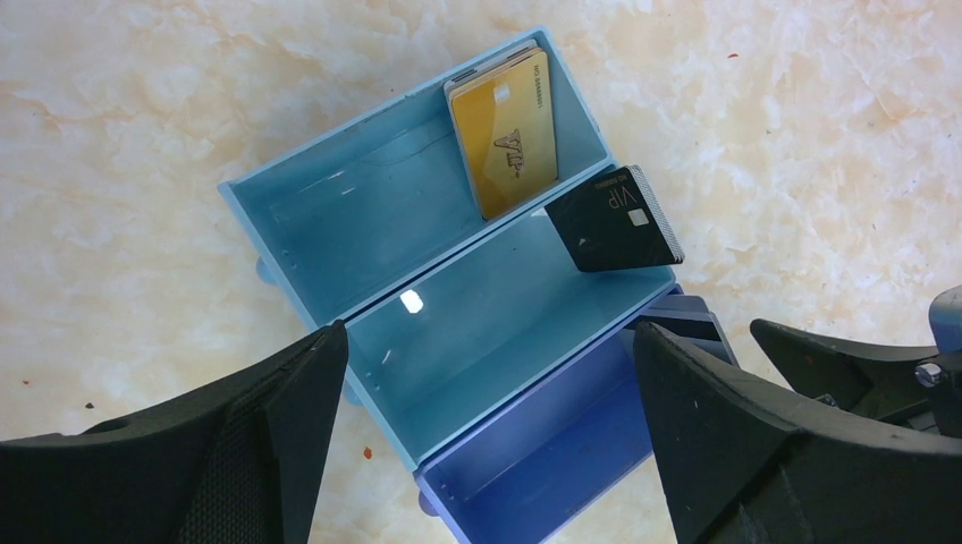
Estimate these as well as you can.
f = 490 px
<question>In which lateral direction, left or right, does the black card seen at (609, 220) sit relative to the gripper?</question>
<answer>Right</answer>
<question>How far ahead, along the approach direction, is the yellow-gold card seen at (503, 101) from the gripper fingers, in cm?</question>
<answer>14.1 cm</answer>
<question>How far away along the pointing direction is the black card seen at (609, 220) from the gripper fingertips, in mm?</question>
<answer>111 mm</answer>
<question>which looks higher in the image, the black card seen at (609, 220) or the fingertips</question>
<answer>The black card seen at (609, 220)</answer>
